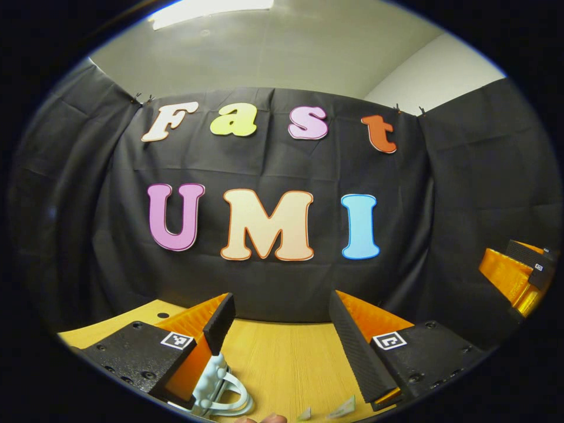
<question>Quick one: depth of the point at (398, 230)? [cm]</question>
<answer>68 cm.</answer>
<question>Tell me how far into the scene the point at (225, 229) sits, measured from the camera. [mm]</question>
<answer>668 mm.</answer>
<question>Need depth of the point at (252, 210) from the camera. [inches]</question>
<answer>26 in.</answer>
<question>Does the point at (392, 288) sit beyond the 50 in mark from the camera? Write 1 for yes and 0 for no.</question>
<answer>0</answer>
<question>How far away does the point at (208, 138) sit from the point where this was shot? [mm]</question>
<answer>706 mm.</answer>
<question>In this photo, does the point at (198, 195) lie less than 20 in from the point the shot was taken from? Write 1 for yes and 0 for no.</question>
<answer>0</answer>
